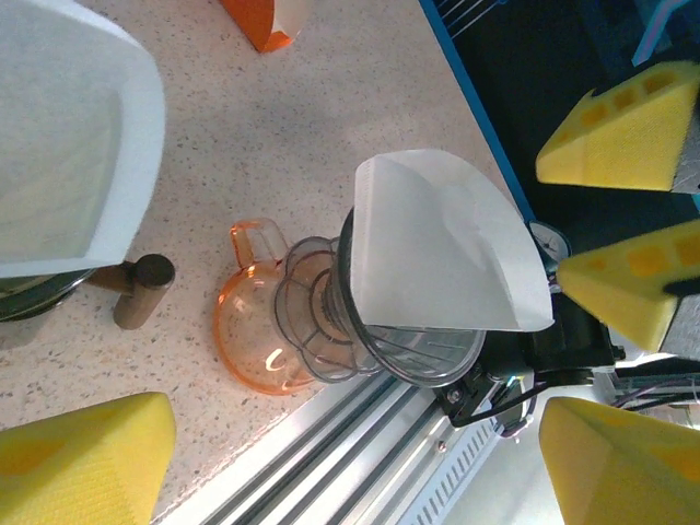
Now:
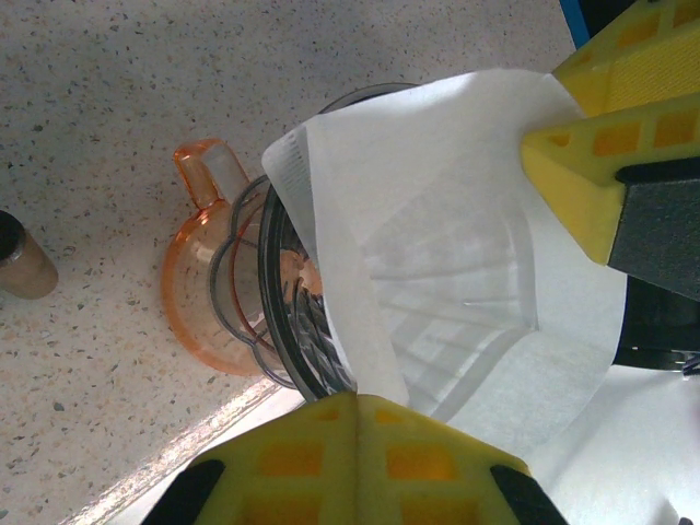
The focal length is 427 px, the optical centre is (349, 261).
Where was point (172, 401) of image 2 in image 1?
[216, 418]
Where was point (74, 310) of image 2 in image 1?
[149, 343]
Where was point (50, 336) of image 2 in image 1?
[132, 362]
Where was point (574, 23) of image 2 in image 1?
[491, 139]
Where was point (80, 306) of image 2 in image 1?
[153, 340]
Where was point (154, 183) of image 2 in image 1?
[204, 251]
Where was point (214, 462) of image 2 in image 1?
on the gripper
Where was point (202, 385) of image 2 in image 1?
[238, 406]
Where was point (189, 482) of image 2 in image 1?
on the gripper
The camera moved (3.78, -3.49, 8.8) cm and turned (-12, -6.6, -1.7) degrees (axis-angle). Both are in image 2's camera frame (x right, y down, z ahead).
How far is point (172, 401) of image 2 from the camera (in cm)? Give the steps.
Match in image 1: (216, 418)
Lens distortion: small
Corrected for the turn = (216, 418) rotated by (12, 6.6, 1.7) degrees = (271, 317)
Parallax in x = 271 − 172 = 99 px
Pixels from centre = 271 − 349 = -78 px
Depth = (focal length × move right − pixels from centre × move ahead) ÷ parallax = (427 × 3.78 − (-78) × 8.8) ÷ 99 = (1614.06 − (-686.4)) ÷ 99 = 2300.46 ÷ 99 = 23.2 cm
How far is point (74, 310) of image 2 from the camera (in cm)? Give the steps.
Match in image 1: (149, 343)
Lens distortion: small
Corrected for the turn = (149, 343) rotated by (12, 6.6, 1.7) degrees = (208, 246)
Parallax in x = 208 − 74 = 134 px
Pixels from centre = 208 − 349 = -141 px
Depth = (focal length × move right − pixels from centre × move ahead) ÷ parallax = (427 × 3.78 − (-141) × 8.8) ÷ 134 = (1614.06 − (-1240.8)) ÷ 134 = 2854.86 ÷ 134 = 21.3 cm
